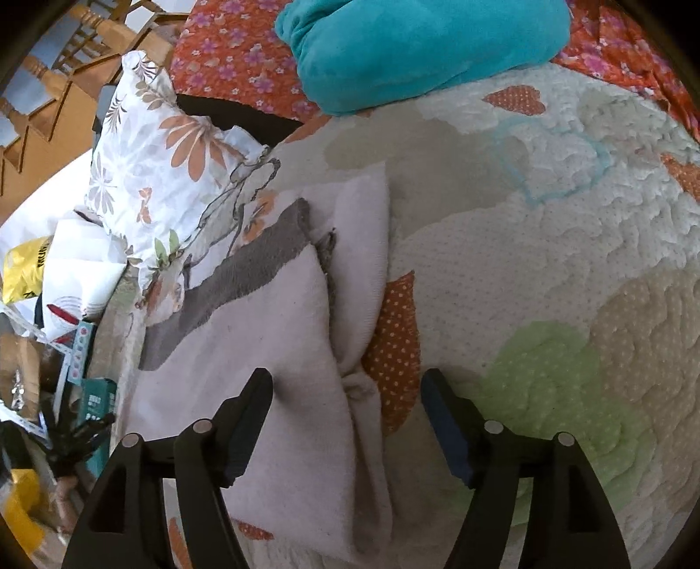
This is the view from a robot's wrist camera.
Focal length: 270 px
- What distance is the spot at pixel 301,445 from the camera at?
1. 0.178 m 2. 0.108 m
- 2
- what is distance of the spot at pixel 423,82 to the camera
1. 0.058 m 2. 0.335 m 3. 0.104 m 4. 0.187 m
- 4
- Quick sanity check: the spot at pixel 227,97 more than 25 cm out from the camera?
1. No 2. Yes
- 2
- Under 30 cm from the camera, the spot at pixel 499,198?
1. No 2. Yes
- 2
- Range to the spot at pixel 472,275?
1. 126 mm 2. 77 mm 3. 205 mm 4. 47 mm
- 1
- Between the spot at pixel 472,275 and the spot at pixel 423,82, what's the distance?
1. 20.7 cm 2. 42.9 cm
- 1
